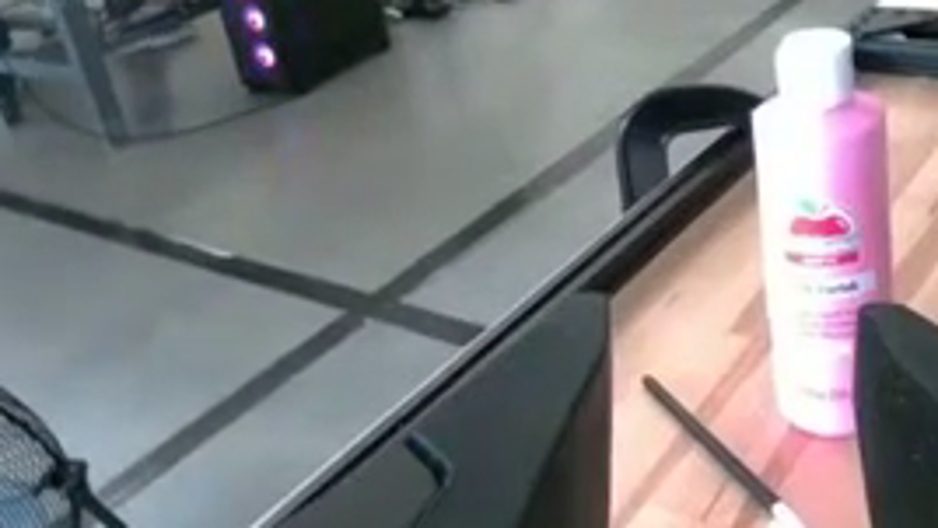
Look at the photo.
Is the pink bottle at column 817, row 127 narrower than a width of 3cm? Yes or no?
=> No
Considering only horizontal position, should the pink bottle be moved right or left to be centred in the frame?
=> Left
